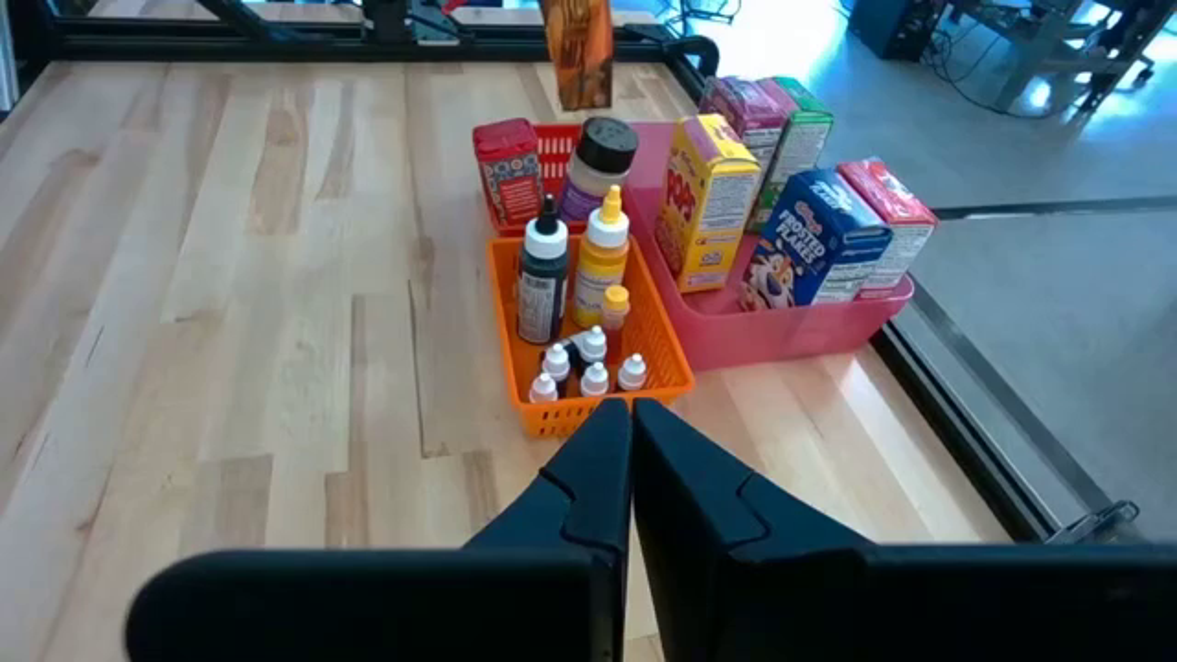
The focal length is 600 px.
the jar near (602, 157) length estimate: 7.9 cm
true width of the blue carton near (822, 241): 8.0 cm
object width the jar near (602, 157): 4.4 cm
